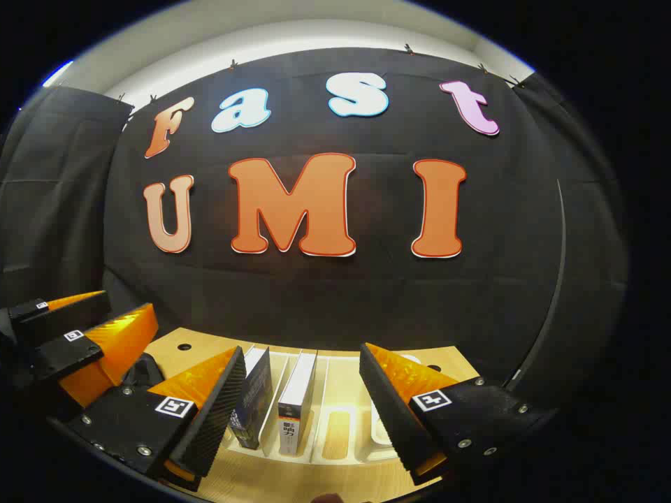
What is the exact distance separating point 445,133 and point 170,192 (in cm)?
95.7

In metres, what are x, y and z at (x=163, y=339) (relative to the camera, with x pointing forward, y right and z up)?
(0.627, -0.661, -0.402)

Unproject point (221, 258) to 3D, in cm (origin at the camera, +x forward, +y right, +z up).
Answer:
(66.5, -37.3, -2.4)

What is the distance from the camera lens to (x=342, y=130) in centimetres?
53.9

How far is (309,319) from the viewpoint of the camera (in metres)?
0.670

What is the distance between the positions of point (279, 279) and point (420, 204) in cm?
46.7

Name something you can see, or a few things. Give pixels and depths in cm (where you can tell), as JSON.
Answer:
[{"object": "wooden table", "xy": [257, 482]}, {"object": "white-spined book", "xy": [296, 398], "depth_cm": 21.4}, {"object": "dark blue book", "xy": [254, 398]}]

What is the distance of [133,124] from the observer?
0.607 metres

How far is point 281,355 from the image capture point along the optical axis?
0.411 m

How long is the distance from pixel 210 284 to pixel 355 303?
50.4 centimetres

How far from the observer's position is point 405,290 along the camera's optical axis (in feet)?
1.999

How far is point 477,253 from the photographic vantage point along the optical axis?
1.841ft

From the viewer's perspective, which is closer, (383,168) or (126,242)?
(383,168)

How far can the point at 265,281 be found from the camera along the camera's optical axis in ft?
2.161

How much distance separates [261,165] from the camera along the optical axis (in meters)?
0.577

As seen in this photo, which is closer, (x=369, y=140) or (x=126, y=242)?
(x=369, y=140)

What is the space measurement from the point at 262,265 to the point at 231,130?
1.721 feet
